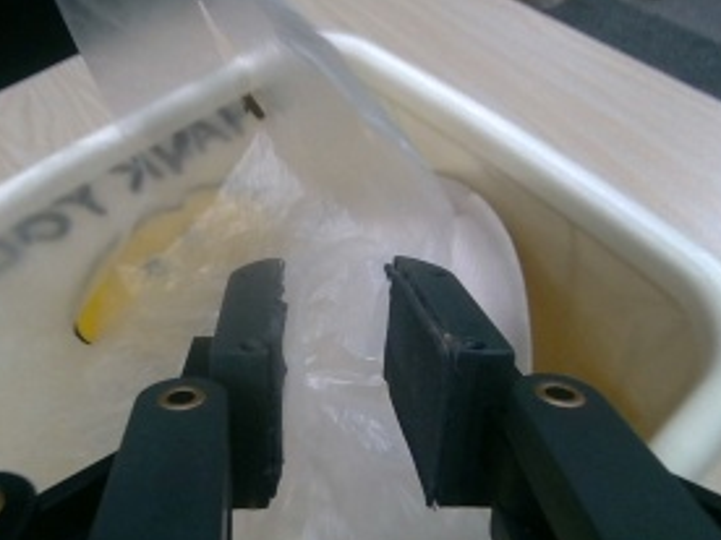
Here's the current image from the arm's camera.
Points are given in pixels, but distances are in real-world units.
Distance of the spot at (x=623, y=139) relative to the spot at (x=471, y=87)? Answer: It's about 9.8 centimetres.
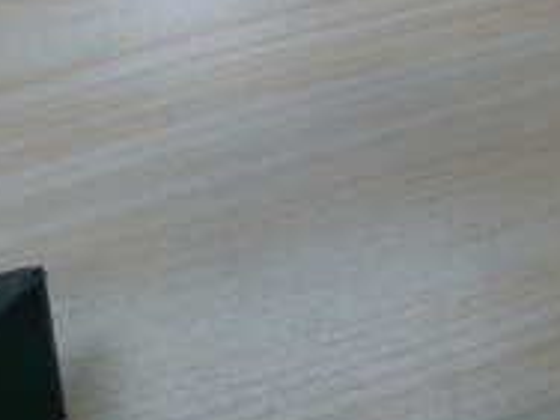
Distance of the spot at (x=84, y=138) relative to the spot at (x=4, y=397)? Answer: It's about 5.9 centimetres.
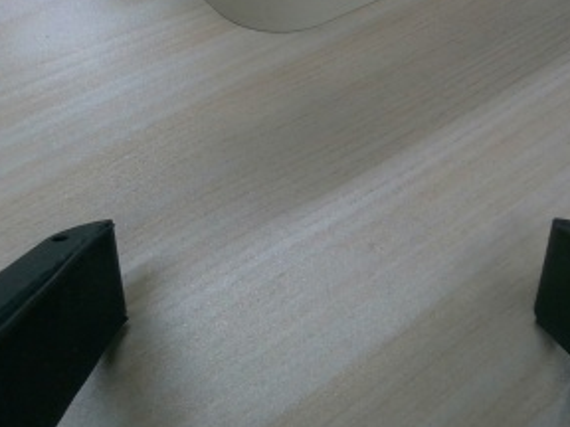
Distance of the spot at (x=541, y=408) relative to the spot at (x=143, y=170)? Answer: It's about 11.0 centimetres.
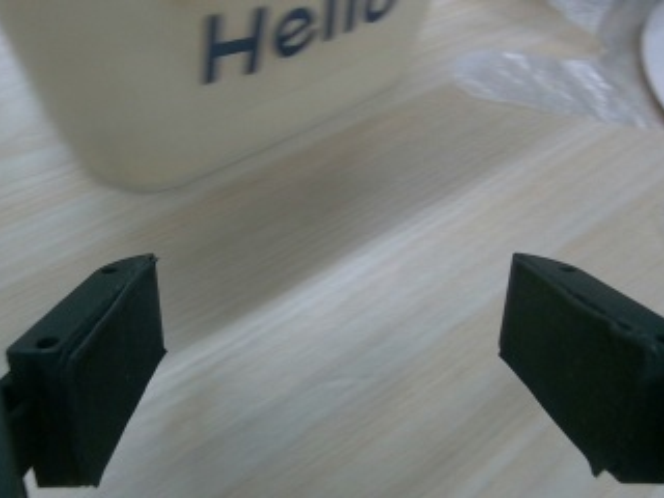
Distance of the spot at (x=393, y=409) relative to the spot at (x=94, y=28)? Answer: It's about 12.3 centimetres.
